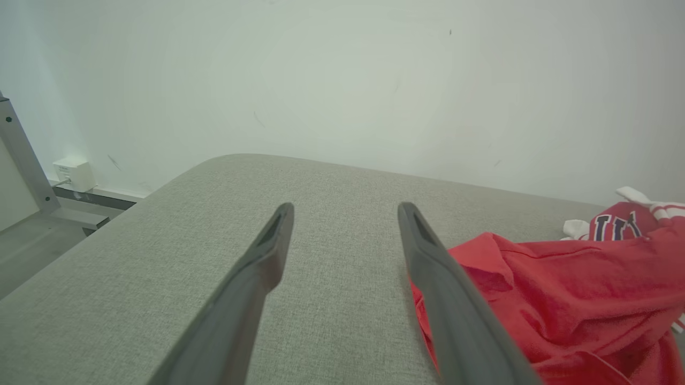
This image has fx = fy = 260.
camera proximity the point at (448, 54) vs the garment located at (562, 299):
The garment located at (562, 299).
